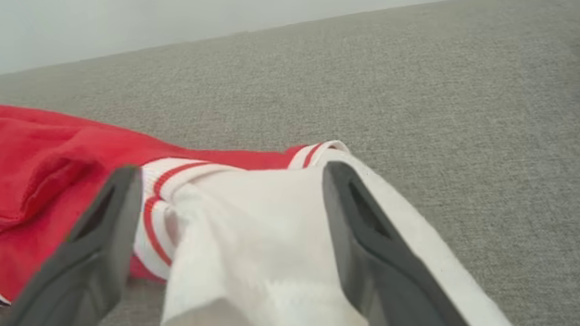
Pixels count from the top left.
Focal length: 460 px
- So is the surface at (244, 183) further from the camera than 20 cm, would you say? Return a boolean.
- false
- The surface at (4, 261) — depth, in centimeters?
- Around 17.7 cm.
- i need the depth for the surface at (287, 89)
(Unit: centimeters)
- 28.8 cm, roughly.
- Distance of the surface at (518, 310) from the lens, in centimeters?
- It's about 15.8 cm away.
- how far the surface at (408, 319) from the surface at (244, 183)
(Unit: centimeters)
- That's roughly 7.8 cm.
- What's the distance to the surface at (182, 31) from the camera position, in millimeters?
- 564 mm or so.
